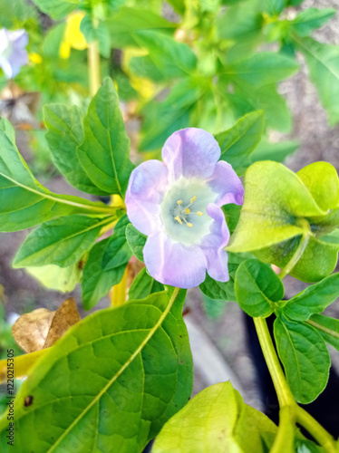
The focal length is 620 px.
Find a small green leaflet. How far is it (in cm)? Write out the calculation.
Position in the image: (106, 142)
Edges: (104, 80), (110, 193)
Size in the image = sqrt((110 - 104)**2 + (193 - 80)**2) = 113 px
Physical size ~ 2.6 cm
Depth = focal length * physical size / size in the image = 620 * 2.6 / 113 = 14.3 cm
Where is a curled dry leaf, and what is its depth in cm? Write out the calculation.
Position in the image: (44, 326)
Edges: (16, 341), (77, 309)
Size in the image = sqrt((77 - 16)**2 + (341 - 309)**2) = 69 px
Physical size ~ 1.7 cm
Depth = focal length * physical size / size in the image = 620 * 1.7 / 69 = 15.3 cm
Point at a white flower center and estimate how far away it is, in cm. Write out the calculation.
Position in the image: (187, 210)
Edges: (183, 243), (192, 178)
Size in the image = sqrt((192 - 183)**2 + (243 - 178)**2) = 66 px
Physical size ~ 1.5 cm
Depth = focal length * physical size / size in the image = 620 * 1.5 / 66 = 14.1 cm
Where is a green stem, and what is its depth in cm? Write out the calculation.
Position in the image: (273, 363)
Edges: (257, 318), (287, 405)
Size in the image = sqrt((287 - 257)**2 + (405 - 318)**2) = 92 px
Physical size ~ 2.1 cm
Depth = focal length * physical size / size in the image = 620 * 2.1 / 92 = 14.2 cm
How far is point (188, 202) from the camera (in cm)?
14.0
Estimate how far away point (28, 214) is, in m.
0.141
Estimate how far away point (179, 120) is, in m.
0.194
